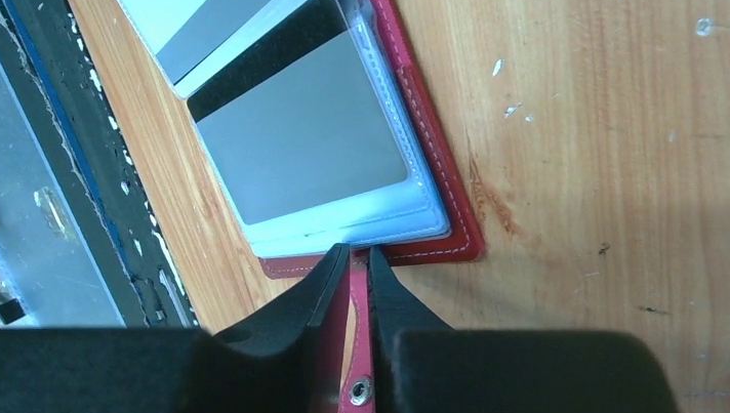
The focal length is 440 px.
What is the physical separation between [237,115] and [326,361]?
89mm

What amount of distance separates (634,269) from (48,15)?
0.291m

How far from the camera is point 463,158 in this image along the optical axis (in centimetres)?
12.0

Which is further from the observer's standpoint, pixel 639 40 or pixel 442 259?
pixel 442 259

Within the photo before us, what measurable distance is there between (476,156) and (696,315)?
0.063 m

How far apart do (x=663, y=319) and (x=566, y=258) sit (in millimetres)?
26

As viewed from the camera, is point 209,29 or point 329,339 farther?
point 209,29

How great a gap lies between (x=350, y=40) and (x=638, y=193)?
79 mm

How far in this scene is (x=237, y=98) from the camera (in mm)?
147

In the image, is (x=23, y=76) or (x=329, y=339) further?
(x=23, y=76)

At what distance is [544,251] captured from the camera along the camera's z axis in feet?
0.383

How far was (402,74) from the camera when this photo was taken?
116 millimetres

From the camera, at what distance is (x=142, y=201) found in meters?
0.256

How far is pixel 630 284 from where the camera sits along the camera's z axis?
106 mm

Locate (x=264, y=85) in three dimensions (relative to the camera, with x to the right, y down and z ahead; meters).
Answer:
(-0.032, -0.038, 0.138)

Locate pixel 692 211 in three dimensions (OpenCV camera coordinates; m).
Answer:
(0.070, 0.001, 0.092)

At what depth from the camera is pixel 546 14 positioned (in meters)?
0.094

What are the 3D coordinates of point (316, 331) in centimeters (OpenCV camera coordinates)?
(-0.9, 2.4, 8.6)

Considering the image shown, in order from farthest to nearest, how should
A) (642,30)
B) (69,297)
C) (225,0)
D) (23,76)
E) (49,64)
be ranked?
(69,297), (23,76), (49,64), (225,0), (642,30)

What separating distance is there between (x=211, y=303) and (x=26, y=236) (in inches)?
12.47

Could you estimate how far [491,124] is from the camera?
0.365ft

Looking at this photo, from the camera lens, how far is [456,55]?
0.109 meters

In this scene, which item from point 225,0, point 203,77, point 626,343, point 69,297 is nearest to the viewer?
point 626,343
